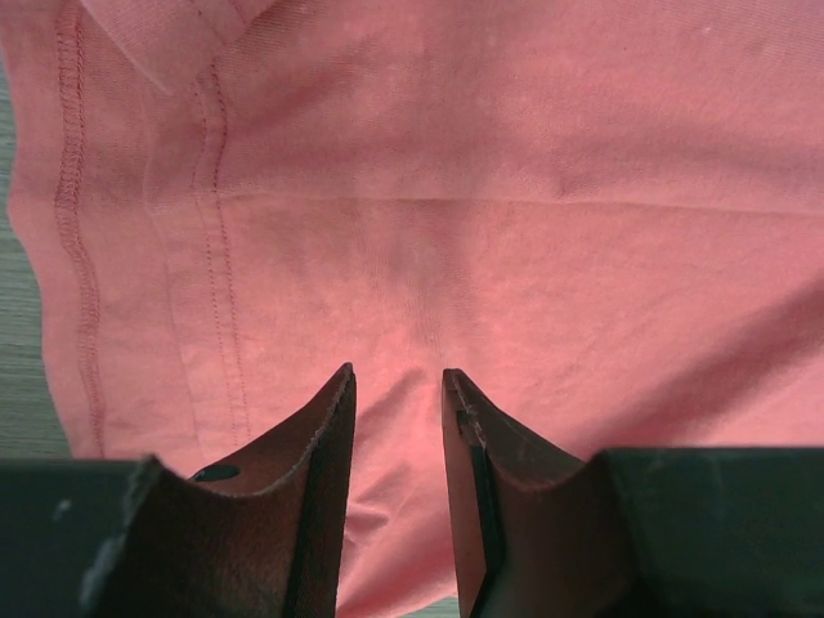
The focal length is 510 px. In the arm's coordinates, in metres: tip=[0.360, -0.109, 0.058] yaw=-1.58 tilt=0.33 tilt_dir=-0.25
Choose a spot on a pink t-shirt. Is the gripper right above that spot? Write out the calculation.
Pink t-shirt: pixel (559, 198)
Going straight down, the gripper lands at: (393, 300)
Gap right in the image ≈ 0.056 m
Gap up in the image ≈ 0.038 m
Image right, in the arm's axes = (cos(yaw), sin(yaw)) = (cos(-1.58), sin(-1.58)) = (-0.009, -1.000)
Image up, in the arm's axes = (-sin(yaw), cos(yaw)) = (1.000, -0.009)
Move = gap right · image right + gap up · image up = 0.056 · (-0.009, -1.000) + 0.038 · (1.000, -0.009) = (0.037, -0.056) m
Goal = tip + move = (0.360, -0.109) + (0.037, -0.056) = (0.397, -0.165) m
Distance to move = √(0.037² + (-0.056)²) = 0.067 m
Lined up (within 0.02 m)? 0.067 ≥ 0.02, so no
